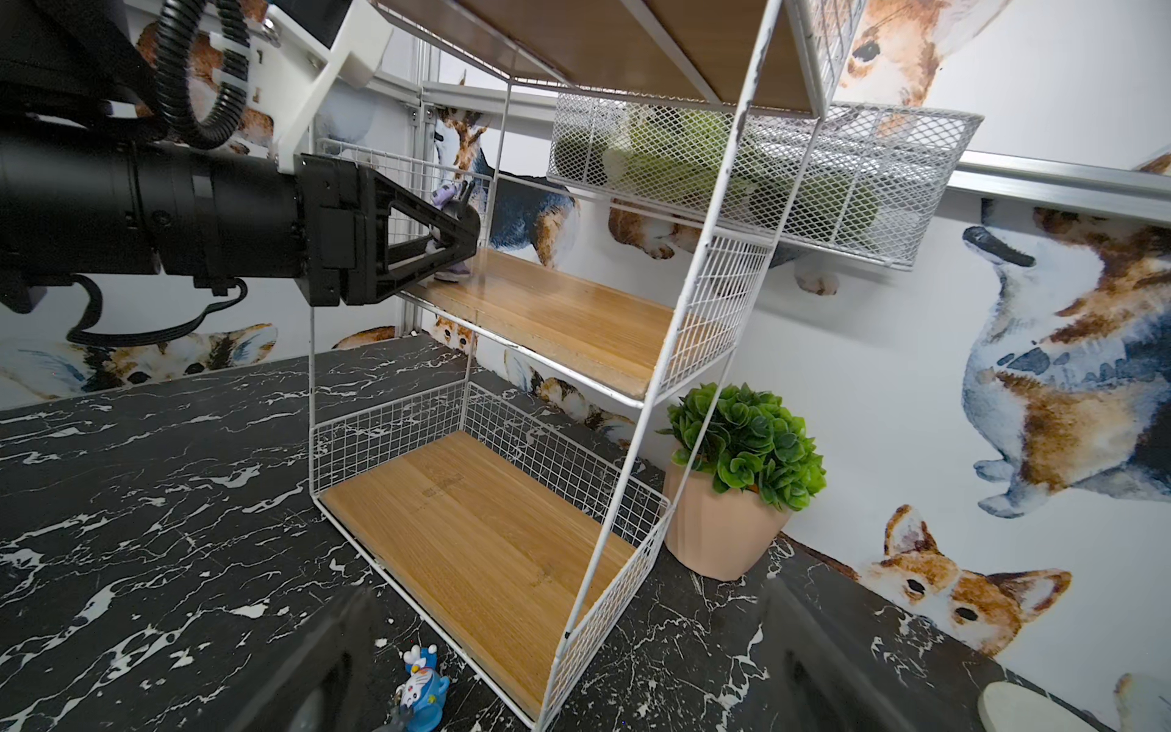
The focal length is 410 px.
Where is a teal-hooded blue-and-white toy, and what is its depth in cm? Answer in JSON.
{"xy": [424, 690], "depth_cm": 27.1}
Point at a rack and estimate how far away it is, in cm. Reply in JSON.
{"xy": [522, 562], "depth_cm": 39.5}
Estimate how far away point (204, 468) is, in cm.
42.7
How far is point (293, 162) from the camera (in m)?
0.190
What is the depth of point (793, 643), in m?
0.081
